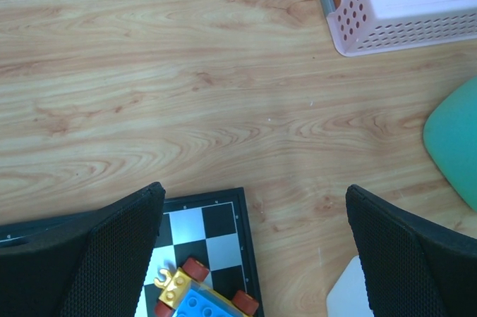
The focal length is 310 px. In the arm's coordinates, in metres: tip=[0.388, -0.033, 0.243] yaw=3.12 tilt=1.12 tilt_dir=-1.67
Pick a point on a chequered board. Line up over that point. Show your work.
Chequered board: at (204, 230)
Where the gripper would land: (226, 208)
Gap right in the picture: about -0.022 m
Gap up in the picture: about -0.024 m
Picture right, in the arm's axes = (cos(yaw), sin(yaw)) = (cos(3.12), sin(3.12)) = (-1.000, 0.022)
Picture up, in the arm's axes = (-sin(yaw), cos(yaw)) = (-0.022, -1.000)
Move = gap right * picture right + gap up * picture up = -0.022 * (-1.000, 0.022) + (-0.024) * (-0.022, -1.000) = (0.023, 0.024) m
Goal = tip + move = (0.388, -0.033) + (0.023, 0.024) = (0.411, -0.009) m
Length of the move = sqrt(0.023^2 + 0.024^2) = 0.033 m
Already lined up (within 0.02 m)? 0.033 >= 0.02, so no
